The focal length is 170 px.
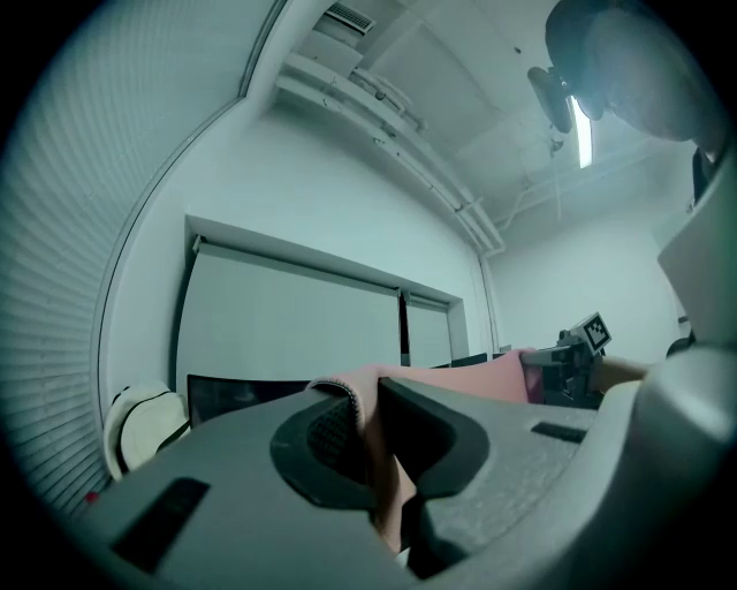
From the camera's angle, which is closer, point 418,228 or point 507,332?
point 418,228

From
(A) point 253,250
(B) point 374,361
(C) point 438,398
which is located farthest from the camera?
(B) point 374,361

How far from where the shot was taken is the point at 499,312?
251.7cm

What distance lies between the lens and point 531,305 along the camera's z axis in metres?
2.215

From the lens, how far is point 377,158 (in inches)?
60.17

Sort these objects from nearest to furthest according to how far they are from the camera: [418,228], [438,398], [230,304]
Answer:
[438,398] < [230,304] < [418,228]

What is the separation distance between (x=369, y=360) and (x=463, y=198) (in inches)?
82.00

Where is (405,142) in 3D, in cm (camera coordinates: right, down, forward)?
(31.6, -137.6, 127.3)

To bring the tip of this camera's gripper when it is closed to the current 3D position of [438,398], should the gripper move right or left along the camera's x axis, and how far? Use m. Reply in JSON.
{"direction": "right", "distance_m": 0.025}

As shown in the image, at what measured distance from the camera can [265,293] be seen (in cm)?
78.4

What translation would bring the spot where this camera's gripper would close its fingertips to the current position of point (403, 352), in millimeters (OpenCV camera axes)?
(247, 409, 1208)

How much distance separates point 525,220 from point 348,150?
325.9cm

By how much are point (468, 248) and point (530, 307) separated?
4.657ft

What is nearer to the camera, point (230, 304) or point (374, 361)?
point (230, 304)

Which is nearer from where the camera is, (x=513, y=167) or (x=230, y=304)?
(x=230, y=304)

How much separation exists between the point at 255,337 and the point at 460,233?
2832mm

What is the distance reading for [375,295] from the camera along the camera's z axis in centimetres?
123.0

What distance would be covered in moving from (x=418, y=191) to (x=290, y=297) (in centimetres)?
189.9

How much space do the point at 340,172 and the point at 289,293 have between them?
95.6cm

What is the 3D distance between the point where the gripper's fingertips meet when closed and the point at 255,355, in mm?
825

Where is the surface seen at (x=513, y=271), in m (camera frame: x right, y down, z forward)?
(2.468, -0.385, 2.529)

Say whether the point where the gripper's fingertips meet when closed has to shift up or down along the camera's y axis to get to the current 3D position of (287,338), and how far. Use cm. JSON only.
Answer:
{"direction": "down", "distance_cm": 16.9}

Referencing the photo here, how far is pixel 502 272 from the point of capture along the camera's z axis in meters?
2.667

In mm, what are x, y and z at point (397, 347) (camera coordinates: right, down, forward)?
(196, 398, 1240)

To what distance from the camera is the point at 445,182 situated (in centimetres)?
161.7

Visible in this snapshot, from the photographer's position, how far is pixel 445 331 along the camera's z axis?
1789 millimetres

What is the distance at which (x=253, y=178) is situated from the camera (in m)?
0.709
